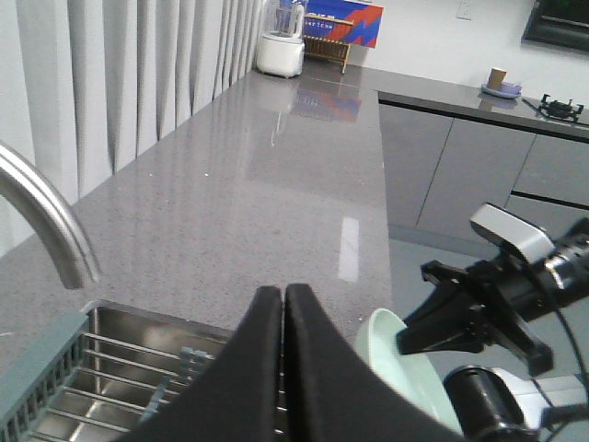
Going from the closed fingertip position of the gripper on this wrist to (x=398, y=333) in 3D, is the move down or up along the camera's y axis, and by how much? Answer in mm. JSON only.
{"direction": "down", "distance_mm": 94}

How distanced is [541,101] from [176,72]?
1.893 metres

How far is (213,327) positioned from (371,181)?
0.645m

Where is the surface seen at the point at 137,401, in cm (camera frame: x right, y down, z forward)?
(-18.5, 25.6, 58.8)

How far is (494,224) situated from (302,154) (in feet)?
2.818

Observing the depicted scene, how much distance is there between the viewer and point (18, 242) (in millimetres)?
752

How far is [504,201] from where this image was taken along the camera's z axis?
2.201 m

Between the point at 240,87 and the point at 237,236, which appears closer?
the point at 237,236

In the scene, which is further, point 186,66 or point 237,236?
point 186,66

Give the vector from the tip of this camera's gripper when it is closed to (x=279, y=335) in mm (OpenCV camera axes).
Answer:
(-1, -3, -29)

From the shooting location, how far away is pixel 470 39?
239.1 centimetres

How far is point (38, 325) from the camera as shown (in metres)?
0.609

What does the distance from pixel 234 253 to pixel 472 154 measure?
1.667 metres

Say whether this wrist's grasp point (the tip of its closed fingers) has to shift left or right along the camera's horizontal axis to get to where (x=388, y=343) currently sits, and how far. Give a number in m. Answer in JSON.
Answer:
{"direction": "right", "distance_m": 0.101}

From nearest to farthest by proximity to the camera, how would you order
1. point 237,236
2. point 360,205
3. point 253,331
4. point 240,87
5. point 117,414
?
1. point 253,331
2. point 117,414
3. point 237,236
4. point 360,205
5. point 240,87

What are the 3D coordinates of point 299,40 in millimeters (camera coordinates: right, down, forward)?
(76, -697, 1951)

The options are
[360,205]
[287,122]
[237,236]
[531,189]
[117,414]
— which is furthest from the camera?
[531,189]

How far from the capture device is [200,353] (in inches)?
24.30

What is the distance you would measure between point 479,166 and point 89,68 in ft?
6.093

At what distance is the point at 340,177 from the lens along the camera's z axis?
115.4cm

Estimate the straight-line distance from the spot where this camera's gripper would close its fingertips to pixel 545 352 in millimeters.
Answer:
350

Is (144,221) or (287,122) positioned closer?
(144,221)

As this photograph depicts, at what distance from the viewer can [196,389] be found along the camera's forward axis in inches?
2.81

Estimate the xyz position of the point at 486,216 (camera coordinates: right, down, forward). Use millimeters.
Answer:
(191, 13, 426)

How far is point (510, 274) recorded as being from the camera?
0.426 metres

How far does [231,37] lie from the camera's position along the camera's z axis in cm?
154.6

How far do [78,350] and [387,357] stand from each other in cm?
41.3
